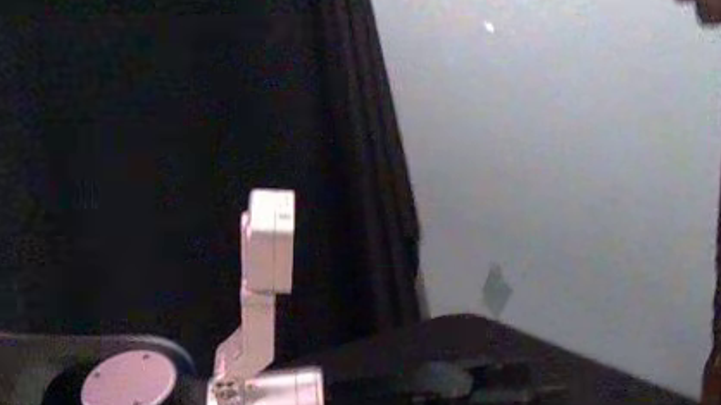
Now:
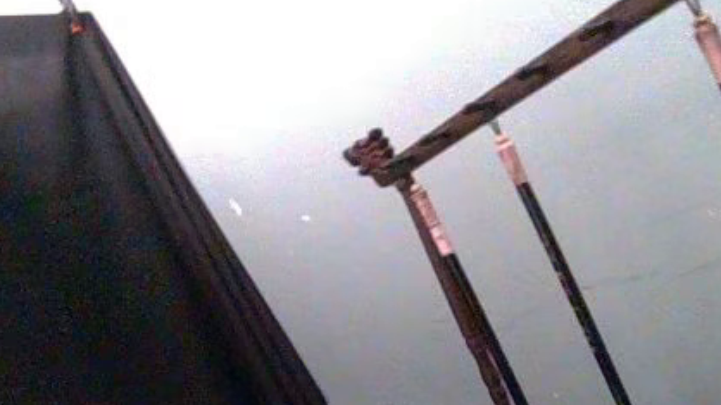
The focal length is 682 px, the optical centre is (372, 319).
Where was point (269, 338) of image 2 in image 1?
[385, 147]
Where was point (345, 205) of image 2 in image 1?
[550, 28]
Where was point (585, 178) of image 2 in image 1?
out of view
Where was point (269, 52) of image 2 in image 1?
out of view
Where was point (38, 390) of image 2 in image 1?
[136, 121]
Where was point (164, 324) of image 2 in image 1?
[282, 94]
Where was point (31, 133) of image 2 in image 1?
out of view
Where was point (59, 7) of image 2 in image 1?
out of view
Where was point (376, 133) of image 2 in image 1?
out of view
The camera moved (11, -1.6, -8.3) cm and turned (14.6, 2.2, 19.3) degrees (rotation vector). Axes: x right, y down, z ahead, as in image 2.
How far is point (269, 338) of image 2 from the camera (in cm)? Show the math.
Same point in image 1: (385, 147)
Lens distortion: small
With the camera's turn undone = (385, 147) rotated by (-14.6, -2.2, -19.3) degrees = (332, 331)
Disparity in x = 332 - 269 = 63 px
Pixels from centre = 332 - 372 = -40 px
Depth = (focal length * move right - pixels from centre * move ahead) / disparity = (682 * 11 - (-40) * (-8.3)) / 63 = (7502 - 332) / 63 = 7170 / 63 = 113.8 cm
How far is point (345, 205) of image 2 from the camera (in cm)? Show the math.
Same point in image 1: (550, 28)
Lens distortion: small
With the camera's turn undone = (550, 28) rotated by (-14.6, -2.2, -19.3) degrees = (441, 182)
Disparity in x = 441 - 345 = 96 px
Pixels from centre = 441 - 372 = 69 px
Depth = (focal length * move right - pixels from centre * move ahead) / disparity = (682 * 11 - 69 * (-8.3)) / 96 = (7502 - (-572.7)) / 96 = 8074.7 / 96 = 84.1 cm
